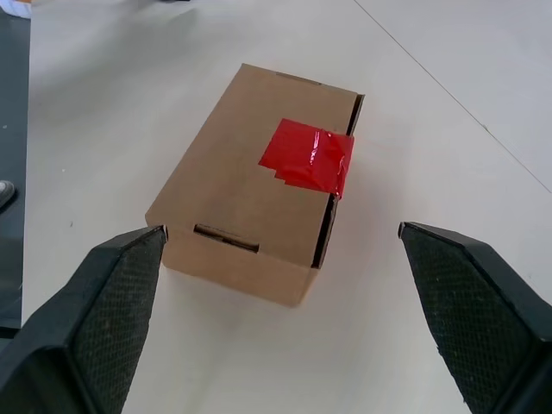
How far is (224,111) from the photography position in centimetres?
22.6

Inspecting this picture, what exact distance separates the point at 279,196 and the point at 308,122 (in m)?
0.067

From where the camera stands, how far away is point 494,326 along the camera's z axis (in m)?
0.063

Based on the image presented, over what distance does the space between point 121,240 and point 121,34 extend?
1.232 feet

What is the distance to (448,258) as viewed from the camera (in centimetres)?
7.7

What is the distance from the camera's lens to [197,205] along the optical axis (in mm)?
181

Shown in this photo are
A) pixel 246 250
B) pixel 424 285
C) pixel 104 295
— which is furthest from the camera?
pixel 246 250

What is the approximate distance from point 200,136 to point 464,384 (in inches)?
7.18

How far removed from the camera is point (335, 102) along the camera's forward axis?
0.241 m

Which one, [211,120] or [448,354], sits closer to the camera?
[448,354]

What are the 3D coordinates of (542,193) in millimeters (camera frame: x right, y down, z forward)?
(229, -12, 282)

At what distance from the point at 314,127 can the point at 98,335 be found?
18.8cm

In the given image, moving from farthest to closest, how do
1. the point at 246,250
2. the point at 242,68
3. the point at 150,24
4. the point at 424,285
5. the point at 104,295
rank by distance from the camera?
the point at 150,24 → the point at 242,68 → the point at 246,250 → the point at 424,285 → the point at 104,295

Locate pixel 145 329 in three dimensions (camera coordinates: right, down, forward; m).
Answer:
(-0.032, 0.031, 0.087)

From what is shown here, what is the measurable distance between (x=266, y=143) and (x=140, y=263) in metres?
0.145

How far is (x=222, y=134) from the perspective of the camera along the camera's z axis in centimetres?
21.4

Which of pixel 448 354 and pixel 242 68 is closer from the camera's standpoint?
pixel 448 354

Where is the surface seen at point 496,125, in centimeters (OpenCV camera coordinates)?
(22.3, -8.1, 33.0)

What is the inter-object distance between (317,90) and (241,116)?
63 millimetres

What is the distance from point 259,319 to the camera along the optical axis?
20.0cm

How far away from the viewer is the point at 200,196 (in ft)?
0.607

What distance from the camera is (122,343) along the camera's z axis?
71mm

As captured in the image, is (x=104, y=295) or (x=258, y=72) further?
(x=258, y=72)
